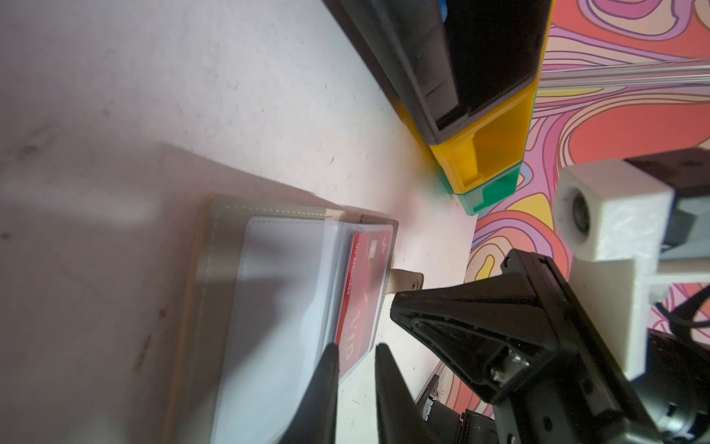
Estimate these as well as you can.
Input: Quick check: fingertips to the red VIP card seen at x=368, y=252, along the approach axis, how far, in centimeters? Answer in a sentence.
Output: The along-axis distance from the fingertips to the red VIP card seen at x=368, y=252 works out to 6.6 centimeters.
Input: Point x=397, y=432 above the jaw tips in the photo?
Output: No.
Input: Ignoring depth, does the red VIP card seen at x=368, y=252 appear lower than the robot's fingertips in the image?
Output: No.
